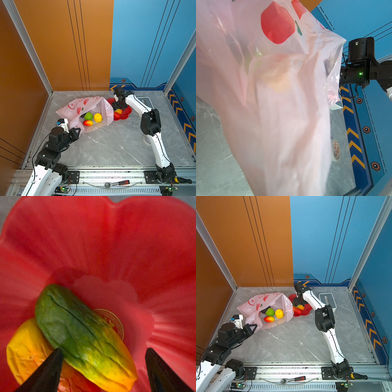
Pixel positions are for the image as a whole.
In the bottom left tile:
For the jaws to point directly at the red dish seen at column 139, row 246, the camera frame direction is up.
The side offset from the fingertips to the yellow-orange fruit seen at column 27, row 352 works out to three inches to the left.
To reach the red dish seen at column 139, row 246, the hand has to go right.
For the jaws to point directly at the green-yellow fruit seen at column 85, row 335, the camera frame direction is up.
